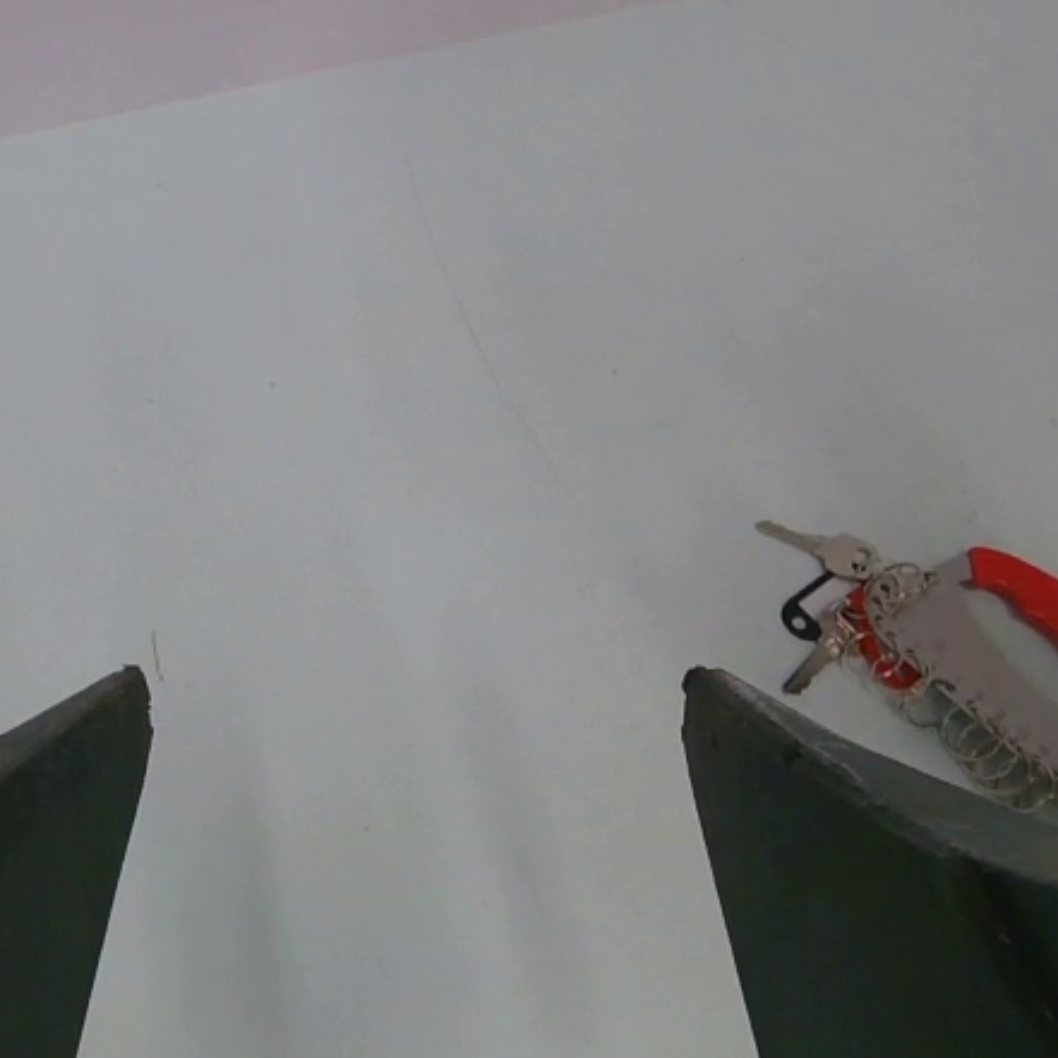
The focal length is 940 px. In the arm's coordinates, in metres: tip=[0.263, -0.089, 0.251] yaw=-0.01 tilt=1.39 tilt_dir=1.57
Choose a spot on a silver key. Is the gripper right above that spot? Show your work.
Silver key: at (850, 557)
Going straight down, the gripper lands at: (459, 935)
Offset right in the picture: about 0.182 m
Offset up in the picture: about 0.159 m
Picture right, in the arm's axes = (cos(yaw), sin(yaw)) = (cos(-0.01), sin(-0.01)) = (1.000, -0.010)
Picture up, in the arm's axes = (-sin(yaw), cos(yaw)) = (0.010, 1.000)
Move = offset right * picture right + offset up * picture up = 0.182 * (1.000, -0.010) + 0.159 * (0.010, 1.000) = (0.184, 0.157) m
New position = tip + move = (0.263, -0.089) + (0.184, 0.157) = (0.447, 0.068) m
Length of the move = sqrt(0.184^2 + 0.157^2) = 0.242 m
Lined up (within 0.02 m)? 0.242 >= 0.02, so no
